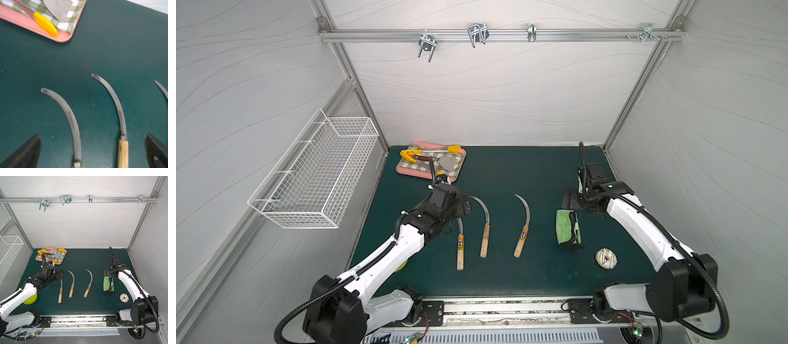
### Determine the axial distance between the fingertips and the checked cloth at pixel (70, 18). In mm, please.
About 286 mm

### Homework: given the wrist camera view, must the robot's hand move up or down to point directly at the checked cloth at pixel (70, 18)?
Up

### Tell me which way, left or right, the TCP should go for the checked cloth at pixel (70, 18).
Left

